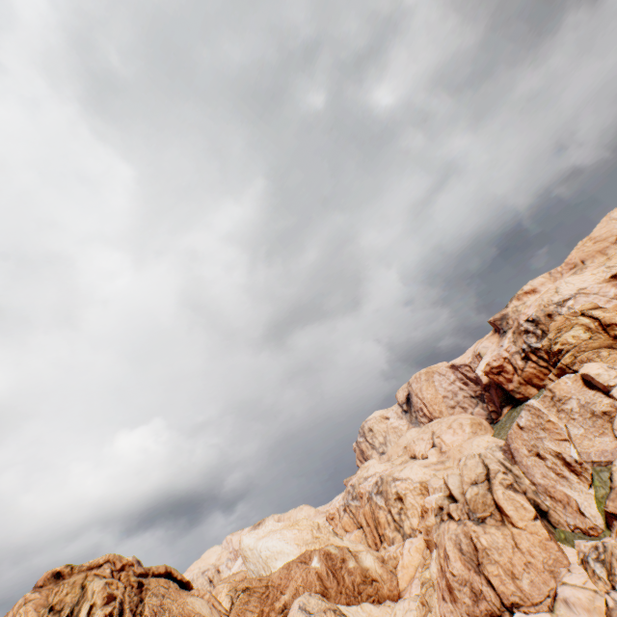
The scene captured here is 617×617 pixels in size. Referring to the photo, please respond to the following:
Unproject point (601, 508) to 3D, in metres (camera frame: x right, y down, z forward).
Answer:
(19.44, 13.29, 20.50)

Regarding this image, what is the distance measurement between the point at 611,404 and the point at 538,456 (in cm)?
641

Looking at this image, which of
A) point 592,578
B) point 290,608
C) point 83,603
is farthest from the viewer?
point 290,608

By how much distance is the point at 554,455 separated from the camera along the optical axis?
76.3 ft

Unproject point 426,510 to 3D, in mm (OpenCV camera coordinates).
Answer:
(19775, 33819, 51656)

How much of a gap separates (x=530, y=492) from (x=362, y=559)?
120ft

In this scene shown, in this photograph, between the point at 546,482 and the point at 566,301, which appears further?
the point at 566,301

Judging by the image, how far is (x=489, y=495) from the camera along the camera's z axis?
2492 cm

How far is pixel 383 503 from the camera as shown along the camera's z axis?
68.4 meters

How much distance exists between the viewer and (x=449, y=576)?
2383cm

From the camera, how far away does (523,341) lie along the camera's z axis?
71812 mm

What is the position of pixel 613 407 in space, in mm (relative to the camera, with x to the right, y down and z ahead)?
(22269, 7212, 22516)

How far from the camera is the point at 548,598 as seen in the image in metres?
19.7

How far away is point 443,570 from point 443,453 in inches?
2379

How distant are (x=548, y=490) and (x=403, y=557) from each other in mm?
40216

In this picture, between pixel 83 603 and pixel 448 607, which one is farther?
pixel 83 603

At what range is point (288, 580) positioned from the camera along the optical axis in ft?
140

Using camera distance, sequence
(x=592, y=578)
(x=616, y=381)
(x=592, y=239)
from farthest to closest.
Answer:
(x=592, y=239)
(x=616, y=381)
(x=592, y=578)

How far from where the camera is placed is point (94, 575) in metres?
35.2

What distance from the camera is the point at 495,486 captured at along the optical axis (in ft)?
80.1

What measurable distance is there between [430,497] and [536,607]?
35704 mm

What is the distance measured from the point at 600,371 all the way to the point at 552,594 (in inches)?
604

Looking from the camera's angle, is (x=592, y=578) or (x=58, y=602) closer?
(x=592, y=578)
